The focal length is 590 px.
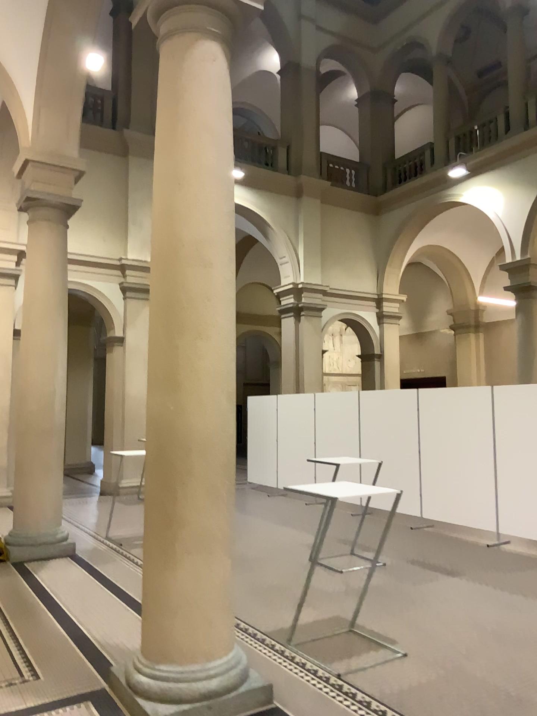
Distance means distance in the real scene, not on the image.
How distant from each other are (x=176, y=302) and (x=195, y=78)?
1364 millimetres

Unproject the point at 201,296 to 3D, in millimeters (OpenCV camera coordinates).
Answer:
(-379, -308, 3410)

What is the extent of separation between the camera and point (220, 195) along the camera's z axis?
349 centimetres

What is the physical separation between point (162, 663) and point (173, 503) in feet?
2.89

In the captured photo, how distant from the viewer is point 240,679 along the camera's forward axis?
327 cm

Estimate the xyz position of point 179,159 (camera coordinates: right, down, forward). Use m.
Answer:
(-0.53, -1.13, 3.54)

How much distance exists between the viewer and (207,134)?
3.52 meters

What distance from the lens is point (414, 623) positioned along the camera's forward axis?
448 cm

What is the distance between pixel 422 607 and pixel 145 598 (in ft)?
8.29

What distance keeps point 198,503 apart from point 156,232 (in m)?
1.60

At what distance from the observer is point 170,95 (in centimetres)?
366

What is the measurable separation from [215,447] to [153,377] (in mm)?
549

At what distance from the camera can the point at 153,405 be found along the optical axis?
11.3 feet

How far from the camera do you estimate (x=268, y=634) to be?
14.1 feet

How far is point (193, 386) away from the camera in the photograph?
11.0ft

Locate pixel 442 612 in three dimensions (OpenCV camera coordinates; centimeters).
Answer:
(138, 207, 469)

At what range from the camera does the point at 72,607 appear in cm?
489
